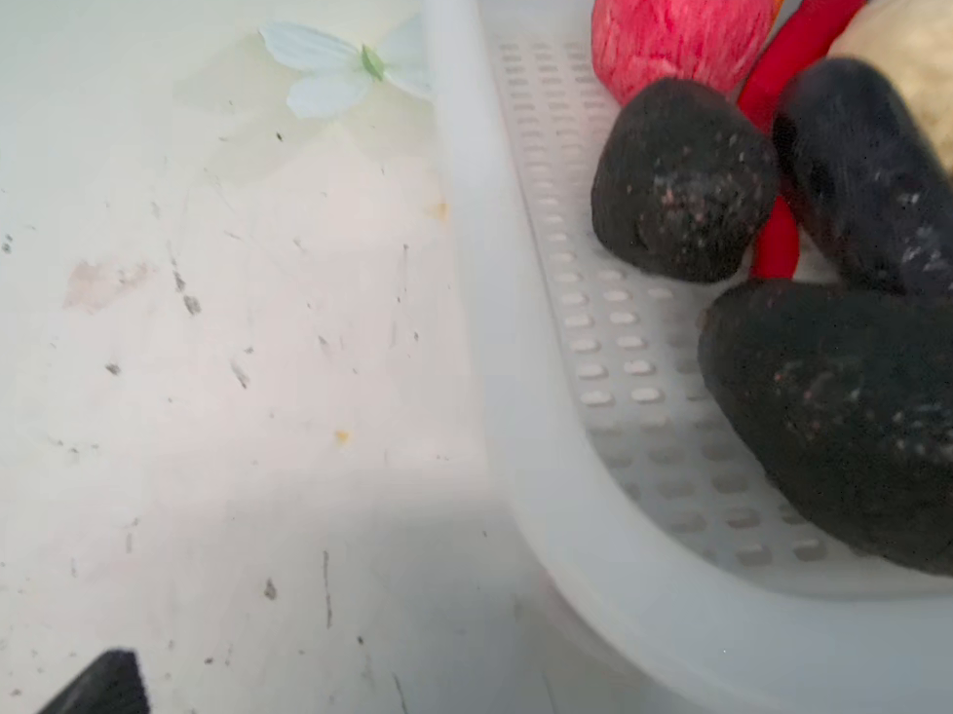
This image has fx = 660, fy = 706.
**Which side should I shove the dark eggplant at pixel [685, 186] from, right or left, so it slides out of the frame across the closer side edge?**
left

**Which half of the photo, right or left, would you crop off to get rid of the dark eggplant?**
right

